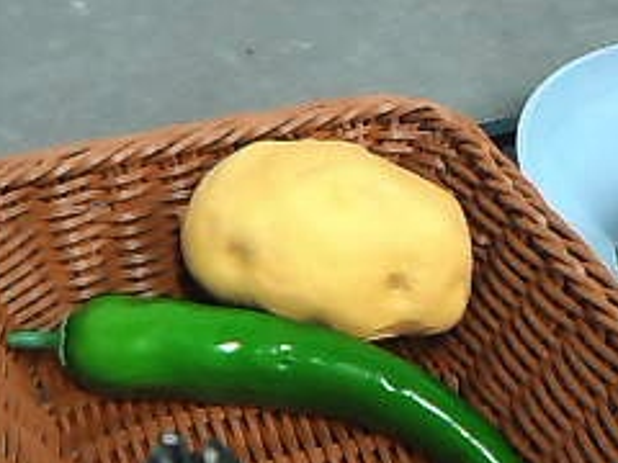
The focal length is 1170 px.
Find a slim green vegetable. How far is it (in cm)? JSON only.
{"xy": [124, 345], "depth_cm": 35.2}
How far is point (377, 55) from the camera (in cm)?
54.8
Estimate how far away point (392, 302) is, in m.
0.354
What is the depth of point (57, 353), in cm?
36.5
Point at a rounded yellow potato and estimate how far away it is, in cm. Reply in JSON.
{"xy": [318, 230], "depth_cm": 34.7}
